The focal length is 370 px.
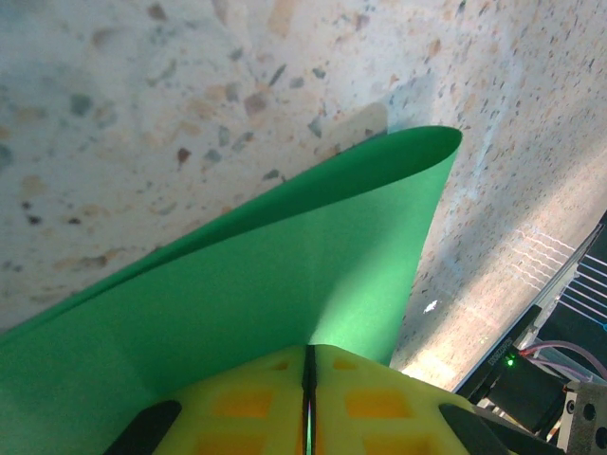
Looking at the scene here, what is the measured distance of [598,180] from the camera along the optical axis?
0.989 ft

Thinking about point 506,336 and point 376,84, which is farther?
point 506,336

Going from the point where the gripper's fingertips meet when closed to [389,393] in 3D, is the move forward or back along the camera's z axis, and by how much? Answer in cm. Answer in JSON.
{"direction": "back", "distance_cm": 2.7}

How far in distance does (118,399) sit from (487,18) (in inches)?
3.90

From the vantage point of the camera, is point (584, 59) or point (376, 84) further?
point (584, 59)

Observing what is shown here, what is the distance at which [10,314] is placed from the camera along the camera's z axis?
0.135 feet

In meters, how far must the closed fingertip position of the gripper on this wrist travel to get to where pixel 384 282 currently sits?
0.028

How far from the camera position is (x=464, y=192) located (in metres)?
0.115

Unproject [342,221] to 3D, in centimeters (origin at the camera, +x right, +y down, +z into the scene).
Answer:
(0.7, -0.1, 6.9)

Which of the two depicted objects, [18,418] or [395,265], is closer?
[18,418]

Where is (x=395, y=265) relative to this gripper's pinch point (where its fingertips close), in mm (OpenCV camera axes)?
(22, -24, 1)

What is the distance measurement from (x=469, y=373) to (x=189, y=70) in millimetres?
408

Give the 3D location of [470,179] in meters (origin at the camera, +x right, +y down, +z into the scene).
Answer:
(0.051, -0.015, 0.113)

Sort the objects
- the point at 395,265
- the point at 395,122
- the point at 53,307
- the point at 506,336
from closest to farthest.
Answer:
the point at 53,307 < the point at 395,122 < the point at 395,265 < the point at 506,336

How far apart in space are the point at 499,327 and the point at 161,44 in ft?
1.237

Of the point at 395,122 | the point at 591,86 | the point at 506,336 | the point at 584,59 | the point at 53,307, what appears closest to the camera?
the point at 53,307

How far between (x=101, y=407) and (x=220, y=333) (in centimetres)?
2.1

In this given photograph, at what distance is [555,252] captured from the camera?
0.341 metres

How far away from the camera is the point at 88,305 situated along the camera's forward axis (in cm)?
4.6

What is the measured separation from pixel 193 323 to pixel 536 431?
17.66 inches

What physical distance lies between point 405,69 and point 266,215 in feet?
0.121

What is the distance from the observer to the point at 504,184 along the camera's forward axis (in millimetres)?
137

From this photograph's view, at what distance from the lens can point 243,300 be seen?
2.53 inches

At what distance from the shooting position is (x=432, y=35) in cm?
6.7

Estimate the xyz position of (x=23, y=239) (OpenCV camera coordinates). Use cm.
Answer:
(-2.9, 0.1, 3.8)

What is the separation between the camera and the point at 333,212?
0.066 m

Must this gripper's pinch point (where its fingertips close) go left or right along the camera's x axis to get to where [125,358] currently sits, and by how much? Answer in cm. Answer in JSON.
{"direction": "left", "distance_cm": 2.7}
